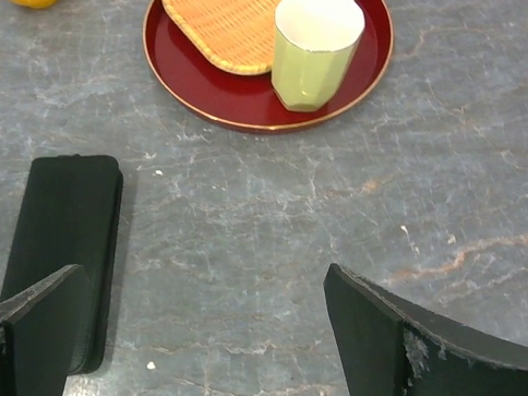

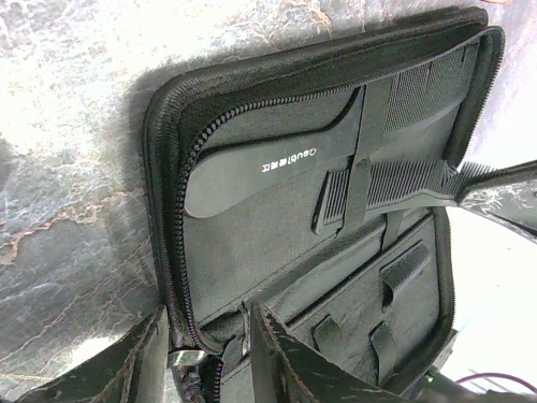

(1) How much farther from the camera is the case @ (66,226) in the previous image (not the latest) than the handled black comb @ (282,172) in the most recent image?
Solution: 0.288 m
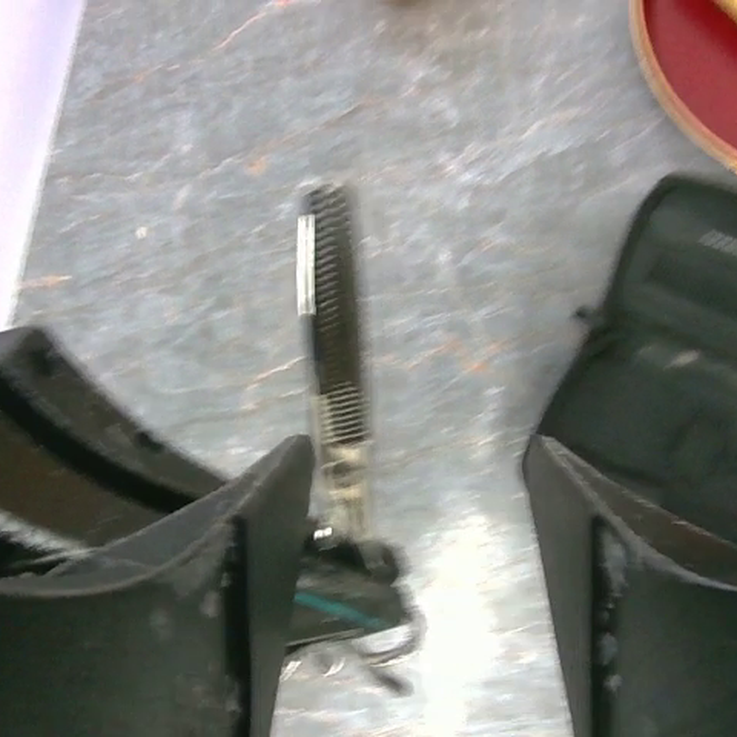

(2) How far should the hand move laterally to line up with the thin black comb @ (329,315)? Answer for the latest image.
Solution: 0.019 m left
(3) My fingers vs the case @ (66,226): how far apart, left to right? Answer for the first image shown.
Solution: 0.145 m left
